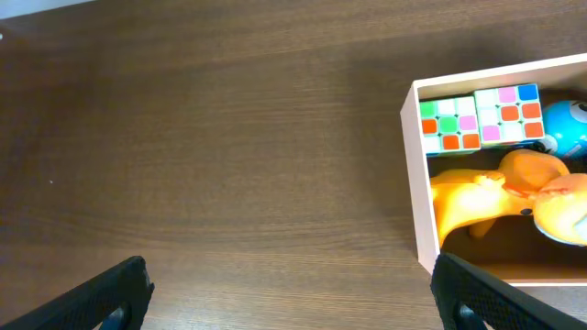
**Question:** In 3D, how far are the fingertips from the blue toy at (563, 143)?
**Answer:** 330 millimeters

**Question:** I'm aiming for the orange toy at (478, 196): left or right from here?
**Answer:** right

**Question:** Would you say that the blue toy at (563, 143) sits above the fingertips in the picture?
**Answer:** yes

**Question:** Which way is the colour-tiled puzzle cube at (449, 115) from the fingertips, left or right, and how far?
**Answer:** 163 millimeters right

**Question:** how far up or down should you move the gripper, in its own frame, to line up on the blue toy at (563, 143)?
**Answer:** 34 millimeters down

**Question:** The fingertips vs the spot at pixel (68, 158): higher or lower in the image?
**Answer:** lower

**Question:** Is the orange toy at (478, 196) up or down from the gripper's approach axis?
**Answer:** down

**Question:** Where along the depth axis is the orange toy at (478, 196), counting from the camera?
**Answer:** 289 millimeters

